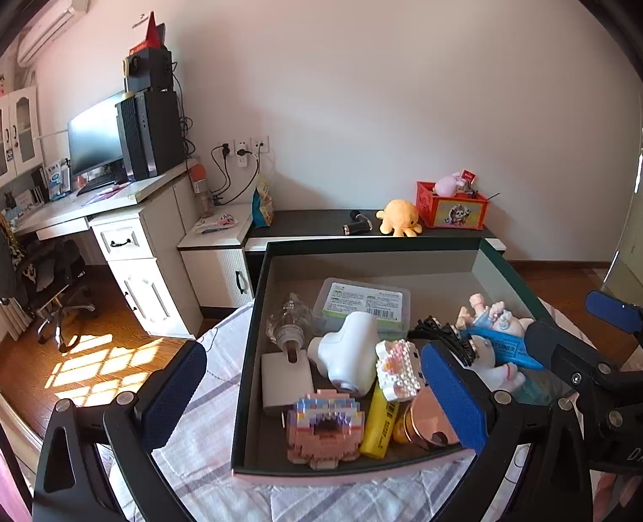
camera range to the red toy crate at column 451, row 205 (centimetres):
106.6
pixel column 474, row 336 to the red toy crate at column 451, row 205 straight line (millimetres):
1055
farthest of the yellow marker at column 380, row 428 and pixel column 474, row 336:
pixel column 474, row 336
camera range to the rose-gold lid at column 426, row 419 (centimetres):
12.4
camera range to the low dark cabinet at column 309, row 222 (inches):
46.3
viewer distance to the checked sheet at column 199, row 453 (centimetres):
13.9
